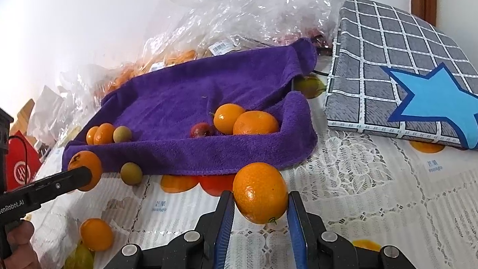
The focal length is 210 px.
Prompt: Which lies at a shorter distance from the camera: the blue star @ 436,97 or the oval orange fruit @ 259,187?
Response: the oval orange fruit

Prompt: Tell me the width of the oval orange fruit @ 259,187 in the real world.
Response: 29 millimetres

Prompt: how far is the oval orange fruit @ 259,187 from the blue star @ 436,97 in real life
Response: 217 millimetres

